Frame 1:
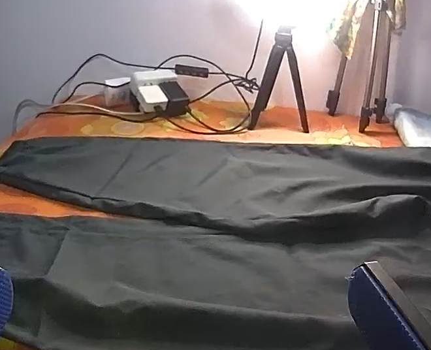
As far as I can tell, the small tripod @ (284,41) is 682 millimetres from the camera.
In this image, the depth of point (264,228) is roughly 455 millimetres.
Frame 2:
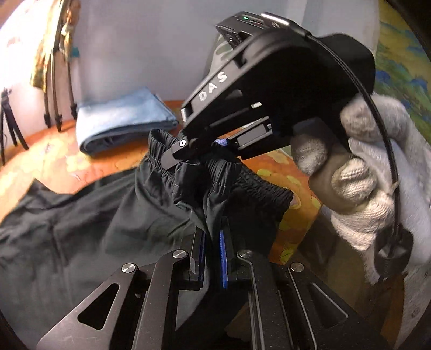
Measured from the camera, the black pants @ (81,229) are 141 millimetres away.
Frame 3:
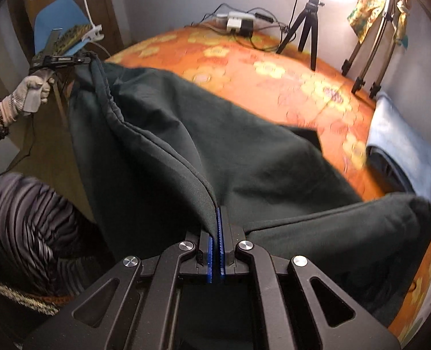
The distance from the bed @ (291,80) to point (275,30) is 328 millimetres.
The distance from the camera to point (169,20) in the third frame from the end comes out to 773 millimetres.
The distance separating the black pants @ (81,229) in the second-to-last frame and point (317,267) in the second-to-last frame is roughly 802 millimetres.
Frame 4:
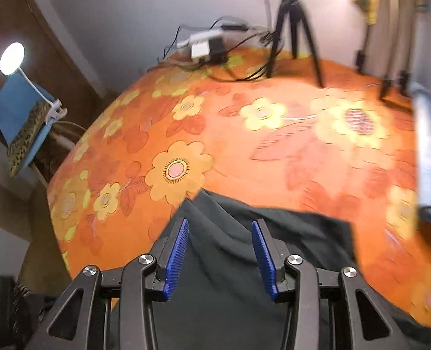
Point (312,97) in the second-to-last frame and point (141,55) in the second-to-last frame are 454 millimetres apart.
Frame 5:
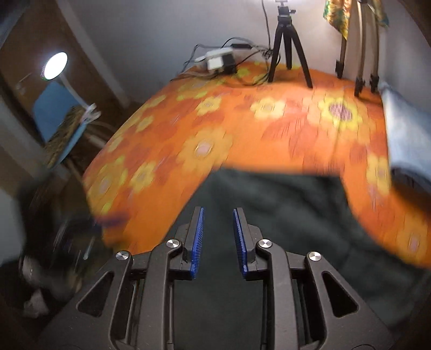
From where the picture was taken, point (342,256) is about 130 millimetres away.
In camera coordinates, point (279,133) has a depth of 272 millimetres.
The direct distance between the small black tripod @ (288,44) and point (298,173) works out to 339 millimetres.
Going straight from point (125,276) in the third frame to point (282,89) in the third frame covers 334 millimetres.
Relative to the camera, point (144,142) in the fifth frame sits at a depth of 394 millimetres.
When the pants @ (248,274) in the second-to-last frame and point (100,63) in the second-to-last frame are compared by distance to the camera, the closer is the pants @ (248,274) in the second-to-last frame.
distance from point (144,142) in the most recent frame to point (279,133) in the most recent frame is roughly 317 millimetres
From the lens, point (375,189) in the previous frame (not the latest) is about 177 millimetres away.
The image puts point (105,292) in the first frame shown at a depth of 356 millimetres.
